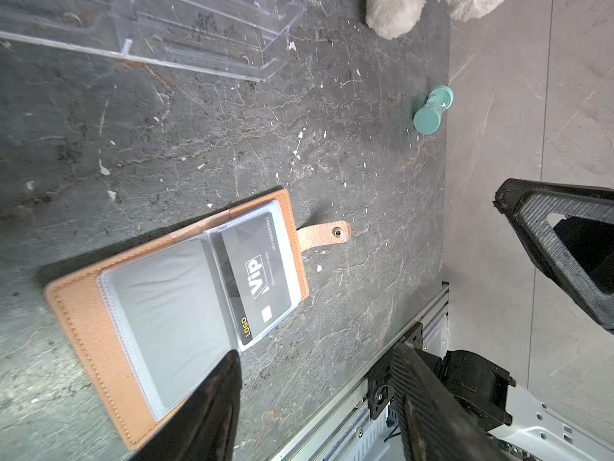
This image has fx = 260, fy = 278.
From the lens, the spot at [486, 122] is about 57.6cm away.
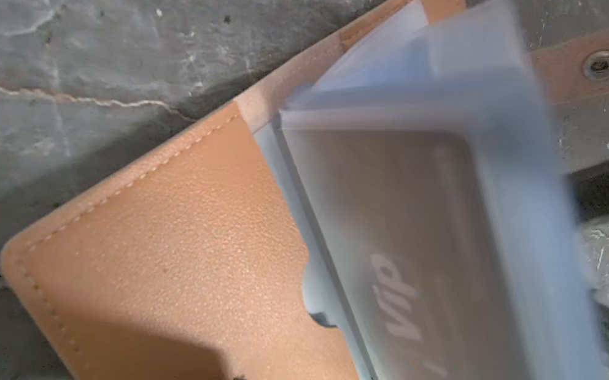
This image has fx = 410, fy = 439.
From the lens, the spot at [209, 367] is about 9.3cm away.
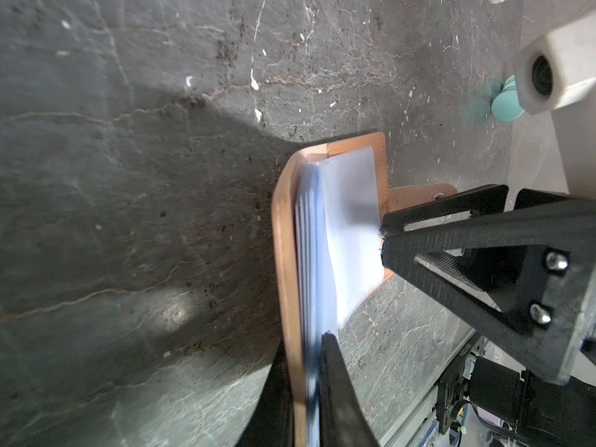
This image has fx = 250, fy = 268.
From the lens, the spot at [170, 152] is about 9.2cm away.
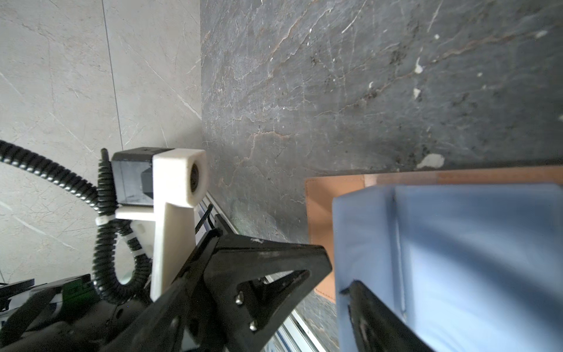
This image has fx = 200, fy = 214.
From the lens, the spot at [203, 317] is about 11.0cm away.
